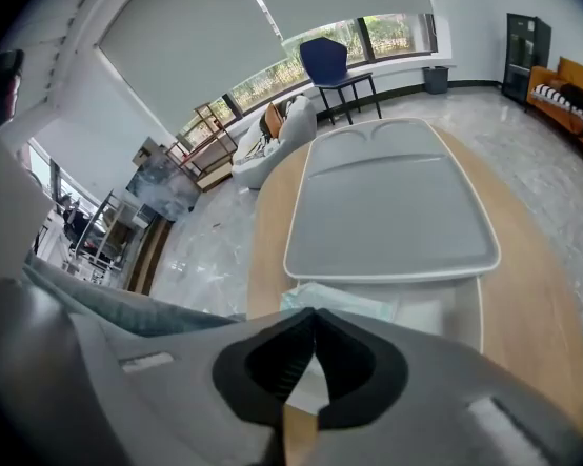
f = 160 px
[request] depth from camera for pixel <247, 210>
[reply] Close to 51.8 in.
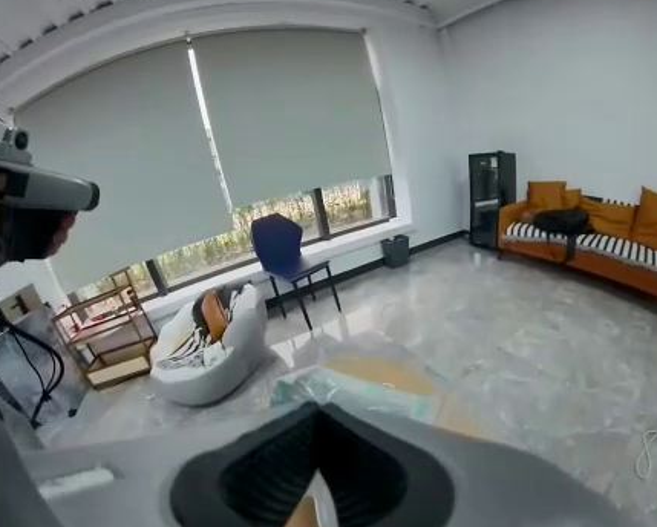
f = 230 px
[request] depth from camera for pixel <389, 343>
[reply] Close to 54.8 in.
